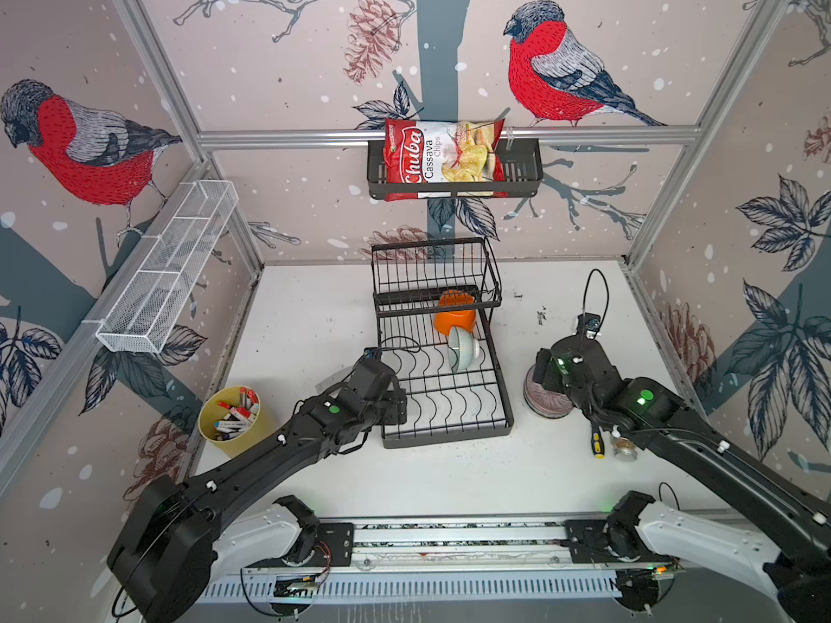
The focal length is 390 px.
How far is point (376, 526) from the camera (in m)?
0.78
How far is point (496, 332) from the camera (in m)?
1.07
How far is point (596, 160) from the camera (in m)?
1.02
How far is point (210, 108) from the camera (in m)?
0.91
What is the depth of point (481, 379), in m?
0.95
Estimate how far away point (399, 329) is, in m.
1.04
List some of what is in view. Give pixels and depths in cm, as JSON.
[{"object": "white wire mesh shelf", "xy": [189, 229], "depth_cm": 87.4}, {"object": "red cassava chips bag", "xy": [414, 151], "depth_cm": 88.7}]
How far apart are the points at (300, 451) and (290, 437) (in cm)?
2.4
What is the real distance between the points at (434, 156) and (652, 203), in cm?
65.9
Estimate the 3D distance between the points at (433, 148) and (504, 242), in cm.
44.7
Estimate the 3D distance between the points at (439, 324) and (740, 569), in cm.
69.1
